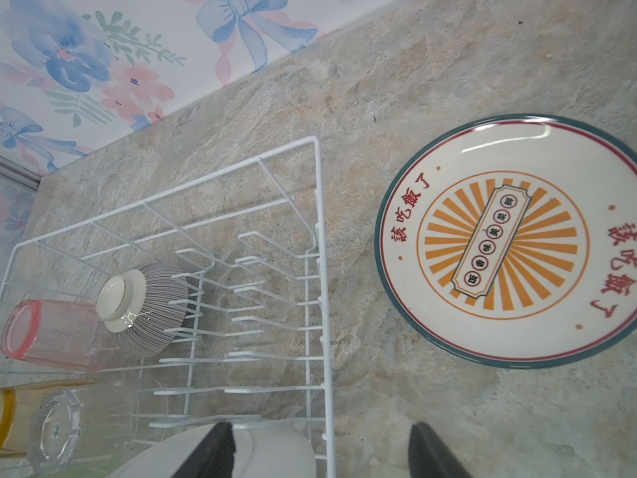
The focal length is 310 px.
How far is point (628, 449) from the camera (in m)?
0.20
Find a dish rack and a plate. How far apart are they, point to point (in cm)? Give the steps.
Dish rack: pixel (242, 368), depth ~ 34.4 cm
Plate: pixel (526, 233), depth ~ 24.9 cm
Gap across the image ~ 28.9 cm
Depth gap = 34.4 - 24.9 = 9.5 cm
Total distance = sqrt(gap across the image**2 + depth gap**2) = sqrt(28.9**2 + 9.5**2) = 30.4 cm
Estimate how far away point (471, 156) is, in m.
0.28
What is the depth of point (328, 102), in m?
0.41
